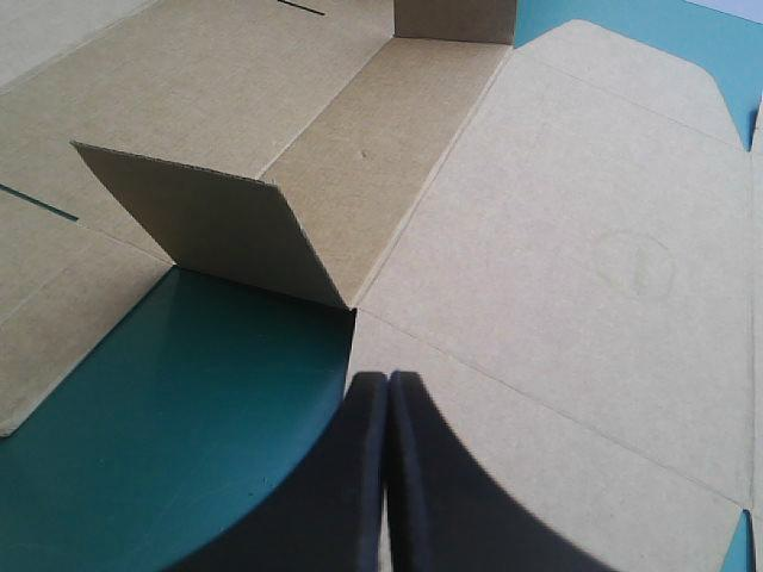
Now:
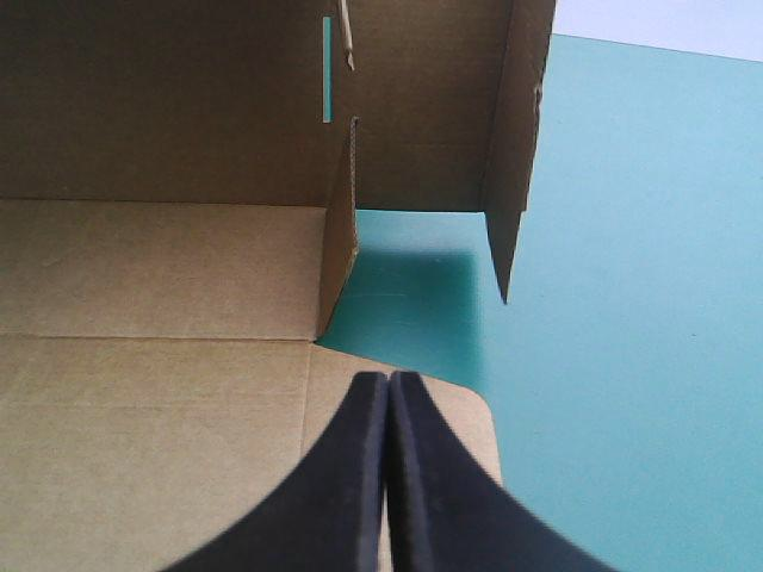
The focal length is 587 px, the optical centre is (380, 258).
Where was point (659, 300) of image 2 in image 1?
out of view
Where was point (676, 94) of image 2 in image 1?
out of view
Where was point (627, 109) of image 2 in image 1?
out of view
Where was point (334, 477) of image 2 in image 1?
on the gripper
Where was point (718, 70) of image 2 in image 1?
out of view
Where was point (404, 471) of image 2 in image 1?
on the gripper
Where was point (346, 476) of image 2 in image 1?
on the gripper
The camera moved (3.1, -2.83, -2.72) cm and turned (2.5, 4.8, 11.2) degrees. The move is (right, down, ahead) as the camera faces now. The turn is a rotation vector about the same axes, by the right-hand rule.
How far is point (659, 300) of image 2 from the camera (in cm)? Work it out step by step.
Match in image 1: out of view, so can't triangulate
Estimated depth ≈ 37.3 cm
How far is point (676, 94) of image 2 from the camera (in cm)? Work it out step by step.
Match in image 1: out of view, so can't triangulate
Estimated depth ≈ 55.2 cm
